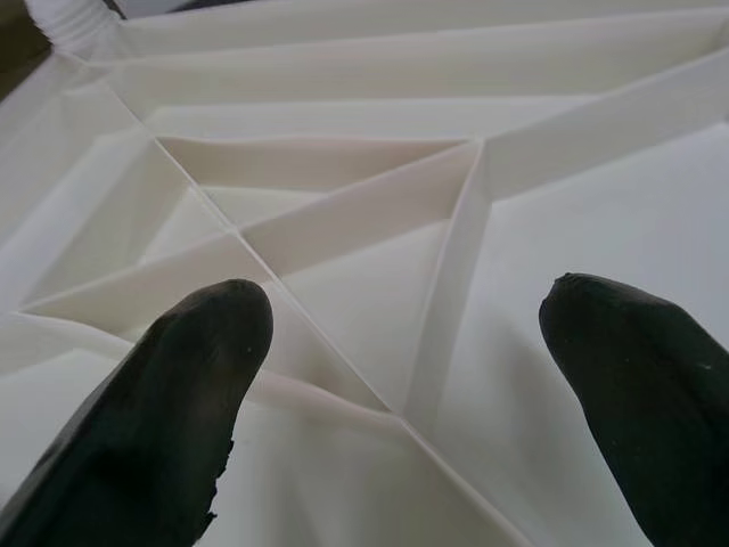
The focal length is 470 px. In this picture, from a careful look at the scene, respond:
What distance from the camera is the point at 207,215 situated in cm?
22.3

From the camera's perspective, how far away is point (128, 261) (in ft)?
0.705

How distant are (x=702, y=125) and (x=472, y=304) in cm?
10.8

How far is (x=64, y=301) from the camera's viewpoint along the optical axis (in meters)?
0.168

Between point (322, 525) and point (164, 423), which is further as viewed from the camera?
point (322, 525)

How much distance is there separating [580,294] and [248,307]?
6.5 cm

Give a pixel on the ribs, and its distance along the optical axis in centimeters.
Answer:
[456, 252], 14.9 centimeters

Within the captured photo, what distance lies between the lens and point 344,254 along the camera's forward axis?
0.177 meters

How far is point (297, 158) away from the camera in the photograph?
201 millimetres

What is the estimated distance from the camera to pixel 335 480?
0.130 m

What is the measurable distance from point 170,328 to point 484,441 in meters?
0.086

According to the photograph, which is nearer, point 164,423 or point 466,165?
point 164,423

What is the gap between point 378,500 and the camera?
12.3cm

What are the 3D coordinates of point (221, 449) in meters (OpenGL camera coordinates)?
(-0.025, -0.030, -0.079)

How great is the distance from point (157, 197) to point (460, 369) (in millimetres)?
177

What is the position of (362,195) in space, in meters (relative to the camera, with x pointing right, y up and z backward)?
(-0.002, 0.028, -0.166)

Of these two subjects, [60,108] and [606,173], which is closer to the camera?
[606,173]

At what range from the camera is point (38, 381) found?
17.3cm
